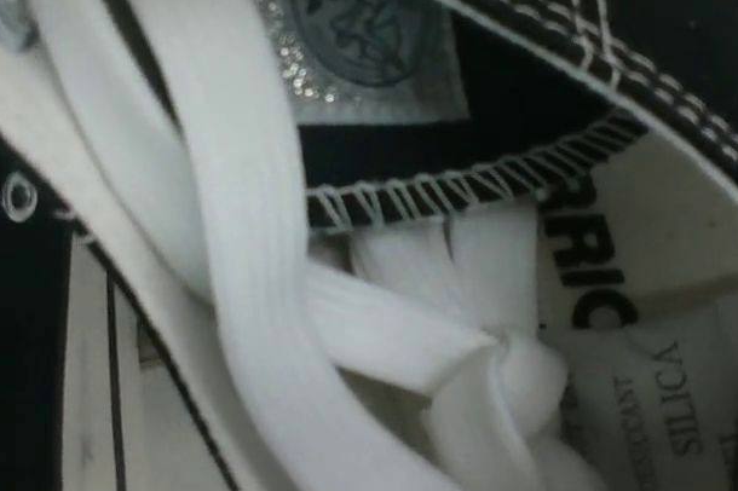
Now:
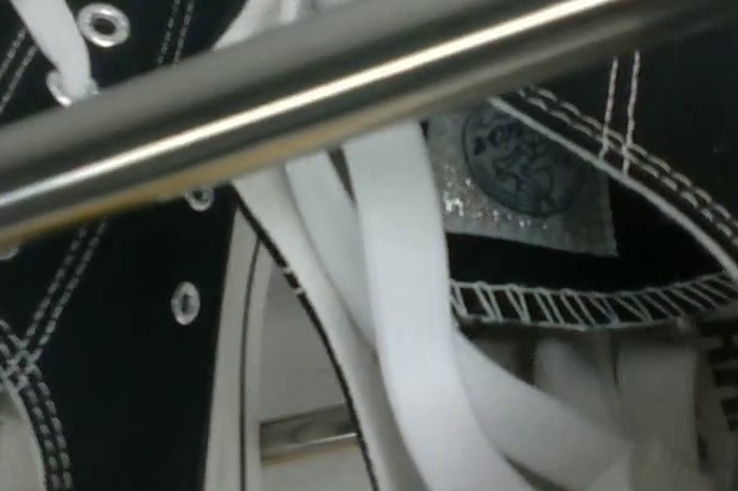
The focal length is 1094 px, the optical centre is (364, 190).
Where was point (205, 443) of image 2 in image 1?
[58, 354]
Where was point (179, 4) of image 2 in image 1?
out of view
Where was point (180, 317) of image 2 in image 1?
[13, 213]
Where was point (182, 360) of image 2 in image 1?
[17, 263]
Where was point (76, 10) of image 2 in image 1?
out of view
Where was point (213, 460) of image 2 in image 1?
[72, 372]
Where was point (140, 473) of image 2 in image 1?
out of view
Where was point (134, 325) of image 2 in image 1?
out of view
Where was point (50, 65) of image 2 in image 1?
out of view
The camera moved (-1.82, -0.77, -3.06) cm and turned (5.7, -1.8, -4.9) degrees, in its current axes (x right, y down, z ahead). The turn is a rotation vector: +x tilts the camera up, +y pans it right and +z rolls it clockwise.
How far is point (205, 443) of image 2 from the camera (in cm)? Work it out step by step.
Same point in image 1: (58, 354)
Lens distortion: small
Without the rotation = (58, 354) rotated by (-5.7, 1.8, 4.9) degrees = (72, 439)
Shift in x = 72 - 205 = -133 px
Pixels from centre = 72 - 364 = -292 px
Depth = (focal length * move right - pixels from centre * move ahead) / shift = (1094 * (-1.82) - (-292) * (-3.06)) / (-133) = (-1991.08 - 893.52) / (-133) = -2884.6 / (-133) = 21.7 cm
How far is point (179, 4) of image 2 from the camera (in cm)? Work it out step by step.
Same point in image 1: out of view, so can't triangulate
Estimated depth: about 23.7 cm
